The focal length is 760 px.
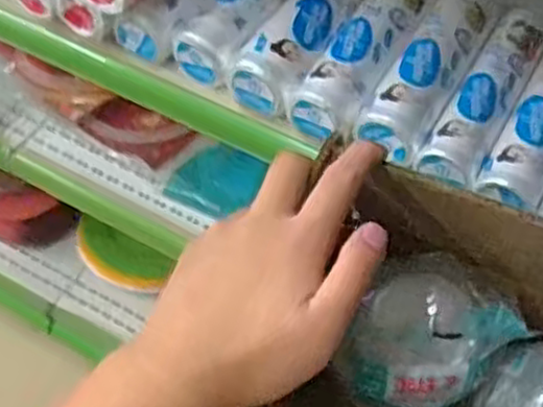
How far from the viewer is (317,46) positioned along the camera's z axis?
66.6cm

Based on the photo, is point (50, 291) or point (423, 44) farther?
point (50, 291)

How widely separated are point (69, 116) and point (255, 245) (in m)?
0.80

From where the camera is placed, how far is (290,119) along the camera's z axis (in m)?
0.65

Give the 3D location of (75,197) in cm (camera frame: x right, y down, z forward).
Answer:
(-27.0, -0.8, 106.7)

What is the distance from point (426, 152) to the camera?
599 mm

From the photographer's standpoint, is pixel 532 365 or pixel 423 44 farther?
pixel 423 44

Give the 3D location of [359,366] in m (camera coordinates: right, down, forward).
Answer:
(0.056, 0.102, 0.475)

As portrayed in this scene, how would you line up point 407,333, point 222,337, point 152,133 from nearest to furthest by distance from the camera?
point 222,337 → point 407,333 → point 152,133

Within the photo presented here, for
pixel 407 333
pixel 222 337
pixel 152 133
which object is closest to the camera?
pixel 222 337

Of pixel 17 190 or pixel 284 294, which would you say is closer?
pixel 284 294

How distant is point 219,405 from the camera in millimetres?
352

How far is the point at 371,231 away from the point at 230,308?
3.26 inches

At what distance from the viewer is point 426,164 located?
600mm

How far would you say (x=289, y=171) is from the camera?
418 mm

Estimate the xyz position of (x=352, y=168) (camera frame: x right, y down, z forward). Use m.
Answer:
(0.043, -0.019, 0.402)

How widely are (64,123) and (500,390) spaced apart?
0.81 m

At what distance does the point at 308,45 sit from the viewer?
2.174 ft

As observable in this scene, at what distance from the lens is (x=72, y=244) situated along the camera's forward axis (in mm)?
1453

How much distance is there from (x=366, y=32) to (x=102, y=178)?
1.640 feet

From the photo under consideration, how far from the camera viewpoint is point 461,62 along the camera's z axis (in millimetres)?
657

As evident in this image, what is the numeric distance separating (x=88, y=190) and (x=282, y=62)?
1.587 ft

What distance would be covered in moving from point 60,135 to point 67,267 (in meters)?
0.43
